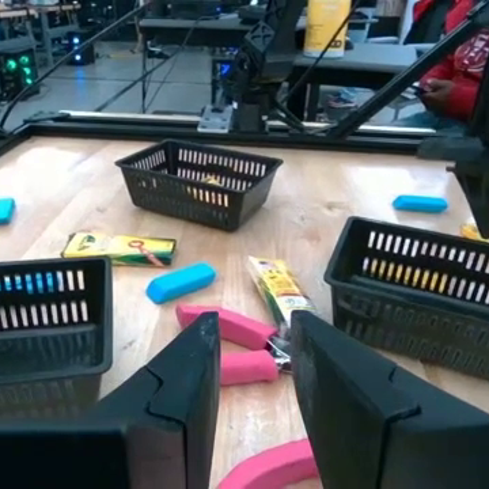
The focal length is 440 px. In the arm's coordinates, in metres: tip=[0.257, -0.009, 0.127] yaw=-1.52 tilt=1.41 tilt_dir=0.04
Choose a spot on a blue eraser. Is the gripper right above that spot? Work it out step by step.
Blue eraser: at (179, 283)
Spot straight below the gripper: below the image
Gap right in the image: about -0.032 m
Gap up in the image: about 0.218 m
Image right, in the arm's axes = (cos(yaw), sin(yaw)) = (cos(-1.52), sin(-1.52)) = (0.051, -0.999)
Image up, in the arm's axes = (-sin(yaw), cos(yaw)) = (0.999, 0.051)
Move = gap right * image right + gap up * image up = -0.032 * (0.051, -0.999) + 0.218 * (0.999, 0.051) = (0.216, 0.043) m
Target = tip + move = (0.257, -0.009) + (0.216, 0.043) = (0.473, 0.034) m
Length of the move = sqrt(0.216^2 + 0.043^2) = 0.220 m
Lined up (within 0.02 m)? 0.220 >= 0.02, so no
